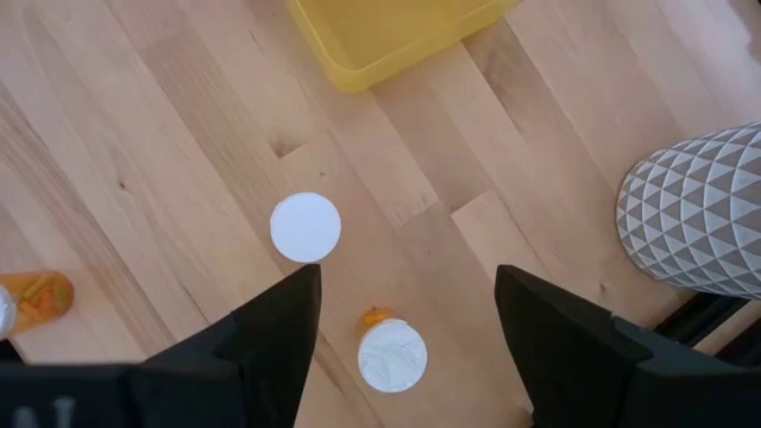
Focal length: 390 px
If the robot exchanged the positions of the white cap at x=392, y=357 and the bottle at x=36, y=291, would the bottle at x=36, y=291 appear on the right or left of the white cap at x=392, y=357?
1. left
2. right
2
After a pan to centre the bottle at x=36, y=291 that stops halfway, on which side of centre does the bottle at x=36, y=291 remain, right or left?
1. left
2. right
1
